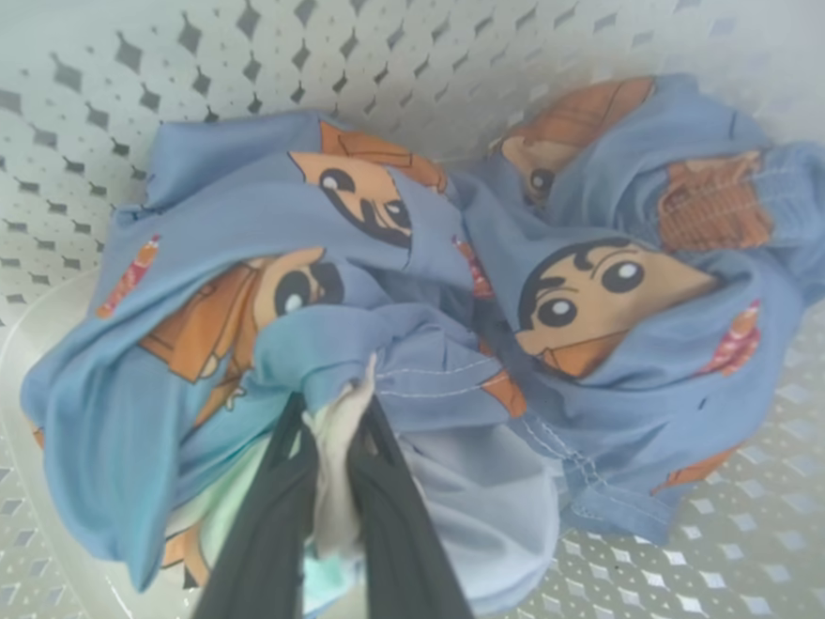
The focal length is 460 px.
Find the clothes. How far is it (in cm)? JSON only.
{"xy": [591, 305], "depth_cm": 12.1}
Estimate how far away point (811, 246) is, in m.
0.11
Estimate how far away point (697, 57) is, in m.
0.12
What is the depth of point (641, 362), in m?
0.12
